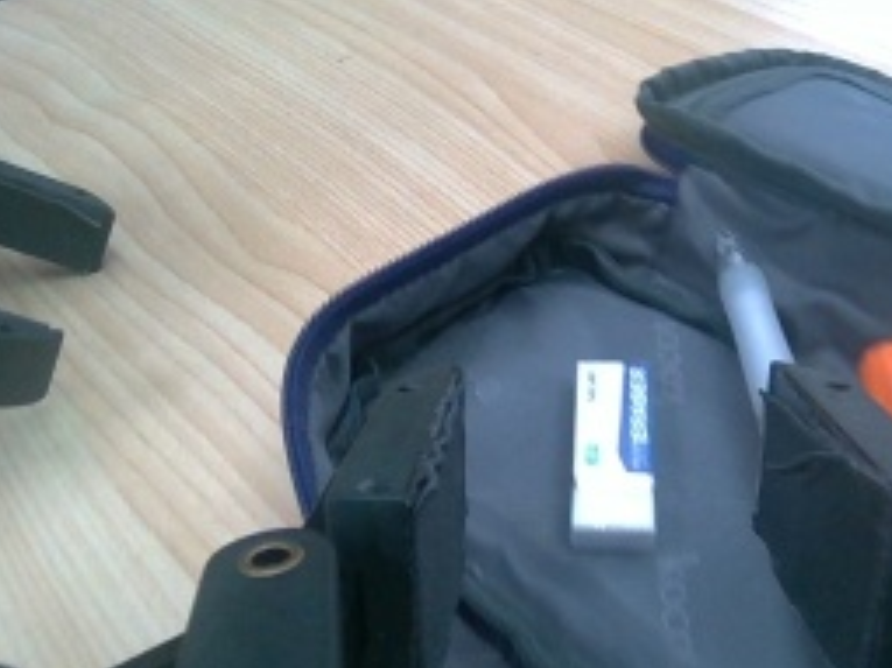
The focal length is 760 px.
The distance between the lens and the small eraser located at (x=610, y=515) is 16.3 cm.
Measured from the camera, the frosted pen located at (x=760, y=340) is 17.7 cm away.
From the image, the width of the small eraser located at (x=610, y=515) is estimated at 1.7 cm.
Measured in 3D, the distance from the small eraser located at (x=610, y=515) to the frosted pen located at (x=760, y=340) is 5.4 cm.
